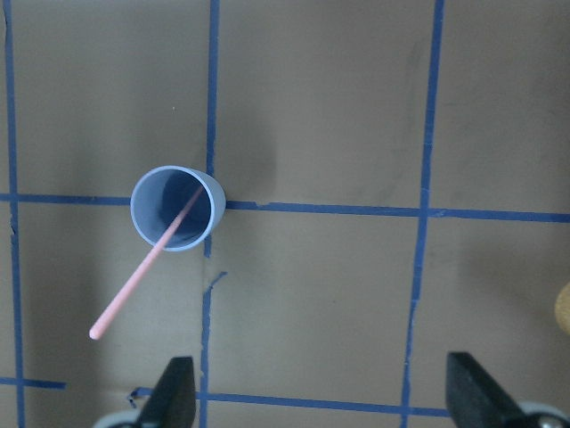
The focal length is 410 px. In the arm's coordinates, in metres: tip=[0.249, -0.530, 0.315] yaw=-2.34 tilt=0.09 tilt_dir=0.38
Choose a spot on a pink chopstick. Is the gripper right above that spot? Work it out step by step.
Pink chopstick: pixel (101, 325)
Going straight down, the gripper lands at: (321, 248)
Error right in the picture ≈ -0.158 m
Error up in the picture ≈ -0.028 m
Picture right, in the arm's axes = (cos(yaw), sin(yaw)) = (cos(-2.34), sin(-2.34)) = (-0.696, -0.718)
Picture up, in the arm's axes = (-sin(yaw), cos(yaw)) = (0.718, -0.696)
Move = error right × picture right + error up × picture up = -0.158 × (-0.696, -0.718) + (-0.028) × (0.718, -0.696) = (0.090, 0.133) m
New position = tip + move = (0.249, -0.530) + (0.090, 0.133) = (0.339, -0.397) m
Distance to move = √(0.090² + 0.133²) = 0.161 m
Lined up (within 0.02 m)? 0.161 ≥ 0.02, so no
